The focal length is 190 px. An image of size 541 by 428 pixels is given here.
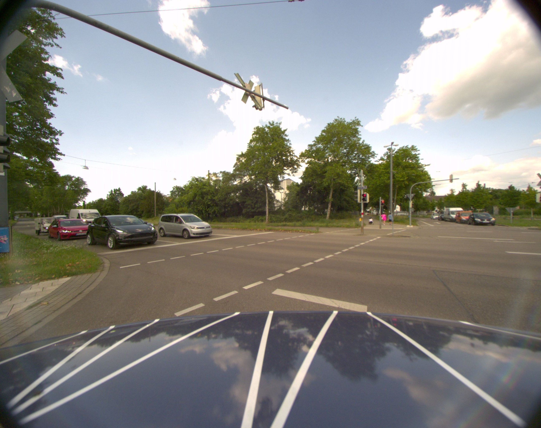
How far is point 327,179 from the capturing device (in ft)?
77.8

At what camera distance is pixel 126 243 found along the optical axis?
874cm

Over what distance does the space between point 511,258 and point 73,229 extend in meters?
23.0

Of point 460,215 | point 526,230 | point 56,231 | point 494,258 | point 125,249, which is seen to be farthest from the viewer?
point 460,215

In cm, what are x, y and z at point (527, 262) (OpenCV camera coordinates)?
(796, 145, 592)

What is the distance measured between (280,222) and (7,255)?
26.3m

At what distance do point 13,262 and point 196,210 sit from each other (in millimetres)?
30276

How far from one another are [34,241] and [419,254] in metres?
20.7

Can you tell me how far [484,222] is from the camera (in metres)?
22.7

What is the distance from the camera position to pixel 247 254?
25.5 feet

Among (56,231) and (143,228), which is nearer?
(143,228)

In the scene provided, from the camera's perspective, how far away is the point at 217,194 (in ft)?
120

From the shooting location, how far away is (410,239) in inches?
441

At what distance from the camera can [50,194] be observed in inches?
2756

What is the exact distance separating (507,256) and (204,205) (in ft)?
111

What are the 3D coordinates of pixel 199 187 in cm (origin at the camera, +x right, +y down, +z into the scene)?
(-1280, -508, 3390)

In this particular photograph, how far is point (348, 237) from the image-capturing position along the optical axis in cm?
1231

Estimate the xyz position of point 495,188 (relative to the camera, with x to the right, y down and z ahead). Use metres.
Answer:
(83.02, -10.36, 70.37)

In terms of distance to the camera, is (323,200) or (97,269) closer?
(97,269)

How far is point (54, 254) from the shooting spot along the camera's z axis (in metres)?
6.87

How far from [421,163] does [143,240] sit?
1576 inches

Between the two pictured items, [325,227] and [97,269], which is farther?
[325,227]

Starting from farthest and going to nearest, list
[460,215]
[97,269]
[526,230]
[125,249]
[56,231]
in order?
[460,215], [526,230], [56,231], [125,249], [97,269]
